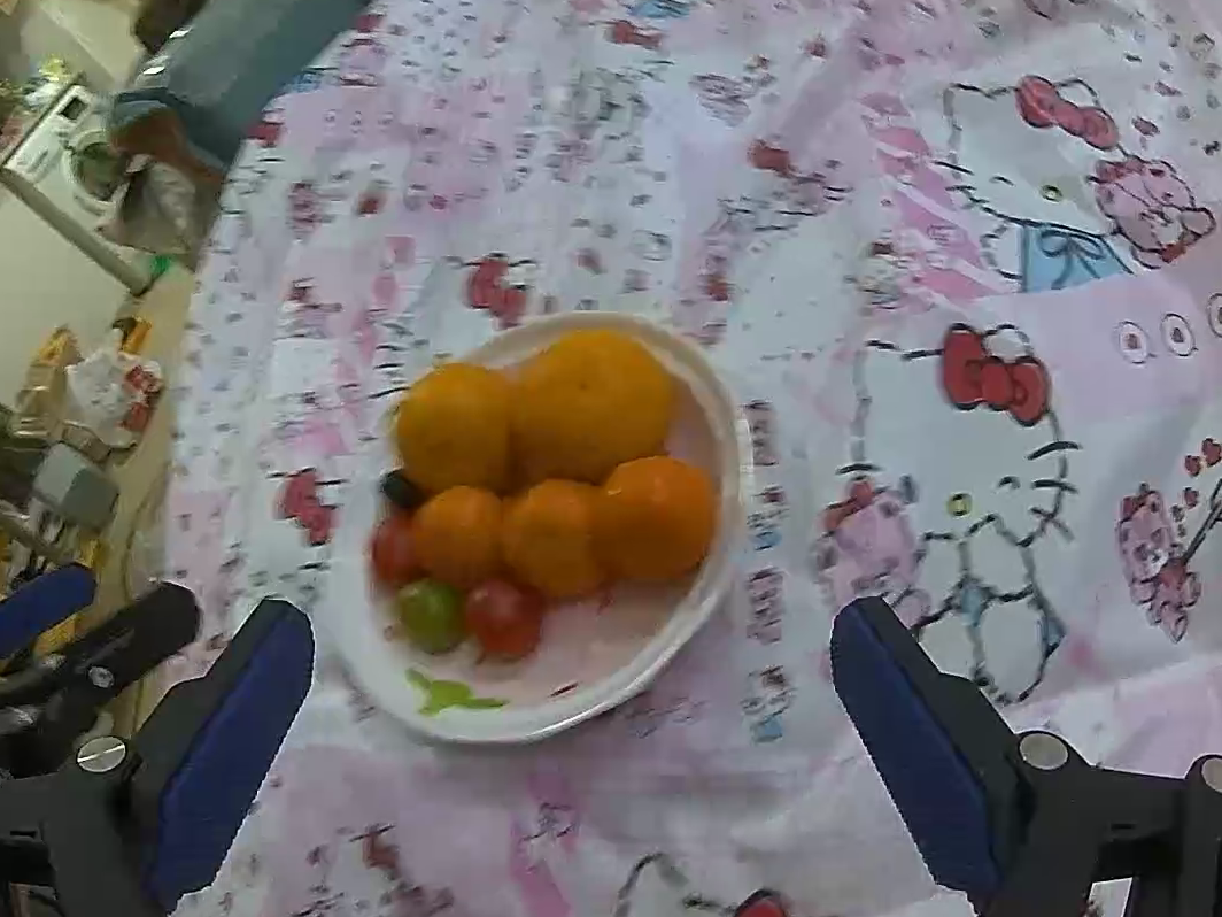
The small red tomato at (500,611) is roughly 3 cm across.
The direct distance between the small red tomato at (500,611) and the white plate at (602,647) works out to 4 cm.
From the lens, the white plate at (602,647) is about 26 cm away.
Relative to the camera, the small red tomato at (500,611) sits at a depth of 26 cm.
